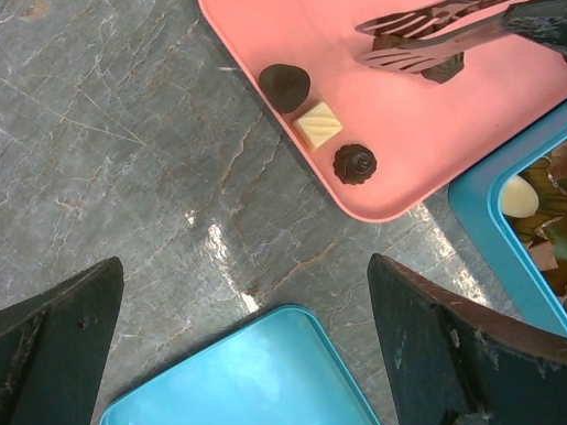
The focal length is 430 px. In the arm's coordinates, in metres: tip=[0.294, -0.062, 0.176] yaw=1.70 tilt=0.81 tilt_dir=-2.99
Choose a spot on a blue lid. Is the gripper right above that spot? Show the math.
Blue lid: at (266, 402)
Going straight down, the gripper lands at: (253, 222)
Gap right in the picture ~ 0.009 m
Gap up in the picture ~ -0.137 m
Picture right, in the arm's axes = (cos(yaw), sin(yaw)) = (cos(1.70), sin(1.70)) = (-0.129, 0.992)
Picture up, in the arm's axes = (-sin(yaw), cos(yaw)) = (-0.992, -0.129)
Move = gap right * picture right + gap up * picture up = 0.009 * (-0.129, 0.992) + (-0.137) * (-0.992, -0.129) = (0.135, 0.027) m
Goal = tip + move = (0.294, -0.062) + (0.135, 0.027) = (0.429, -0.035) m
Distance to move = sqrt(0.135**2 + 0.027**2) = 0.138 m
Lined up (within 0.02 m)? 0.138 >= 0.02, so no
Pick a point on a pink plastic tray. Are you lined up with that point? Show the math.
Pink plastic tray: at (427, 130)
Going straight down, the gripper lands at: (253, 222)
Gap right in the picture ~ 0.124 m
Gap up in the picture ~ 0.066 m
Picture right, in the arm's axes = (cos(yaw), sin(yaw)) = (cos(1.70), sin(1.70)) = (-0.129, 0.992)
Picture up, in the arm's axes = (-sin(yaw), cos(yaw)) = (-0.992, -0.129)
Move = gap right * picture right + gap up * picture up = 0.124 * (-0.129, 0.992) + 0.066 * (-0.992, -0.129) = (-0.081, 0.114) m
Goal = tip + move = (0.294, -0.062) + (-0.081, 0.114) = (0.213, 0.052) m
Distance to move = sqrt((-0.081)**2 + 0.114**2) = 0.140 m
Lined up (within 0.02 m)? 0.140 >= 0.02, so no
